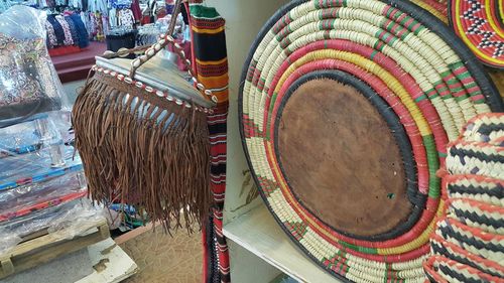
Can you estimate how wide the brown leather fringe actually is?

about 30.3 cm

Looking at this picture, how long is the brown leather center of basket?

about 27.7 cm

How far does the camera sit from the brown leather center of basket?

about 99.0 cm

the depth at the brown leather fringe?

about 103.1 cm

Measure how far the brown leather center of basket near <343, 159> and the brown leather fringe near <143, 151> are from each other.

about 33.9 cm

